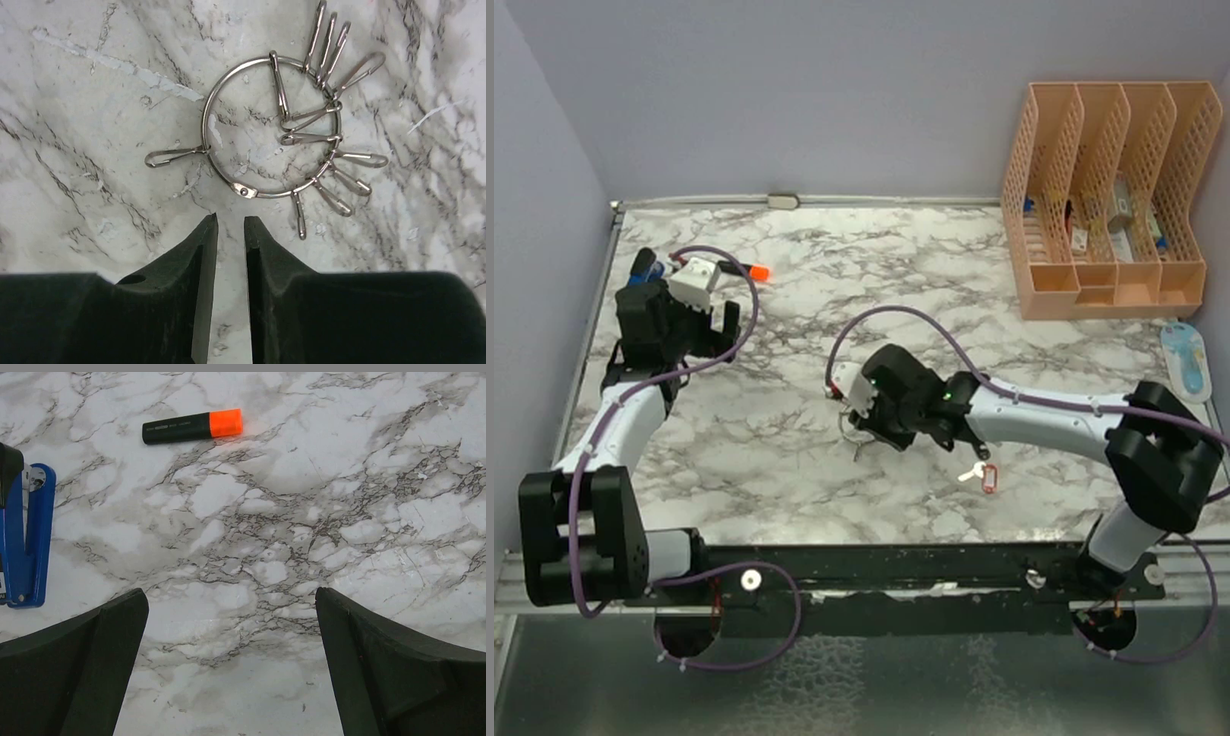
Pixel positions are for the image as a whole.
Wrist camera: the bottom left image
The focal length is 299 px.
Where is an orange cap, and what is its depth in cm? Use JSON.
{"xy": [226, 423], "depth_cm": 29.9}
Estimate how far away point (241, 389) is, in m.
0.33
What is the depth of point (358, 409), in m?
0.31
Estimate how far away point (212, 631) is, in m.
0.27
